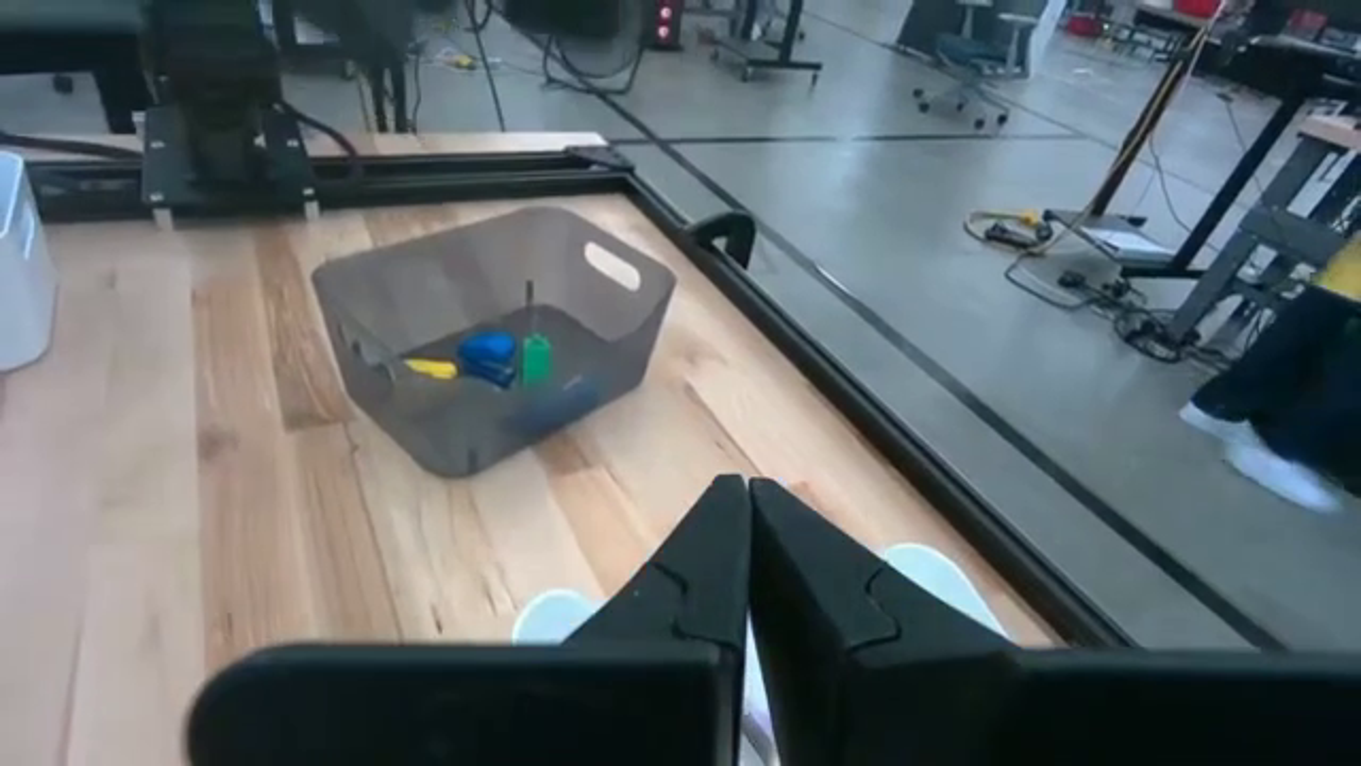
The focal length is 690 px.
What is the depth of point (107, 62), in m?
0.757
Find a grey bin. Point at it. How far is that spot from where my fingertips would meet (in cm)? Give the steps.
Where the fingertips would meet: pixel (746, 505), depth: about 10.9 cm
Grey bin: pixel (417, 294), depth: about 46.7 cm
Forward = object depth - fingertip depth = 46.7 - 10.9 = 35.8 cm
Right of the fingertips: about -18.7 cm
Down from the fingertips: about -8.1 cm
Straight-line distance = sqrt(forward^2 + right^2 + down^2) = sqrt(35.8^2 + (-18.7)^2 + (-8.1)^2) = 41.2 cm
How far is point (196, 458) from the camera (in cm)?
38.0
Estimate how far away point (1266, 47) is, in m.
2.477
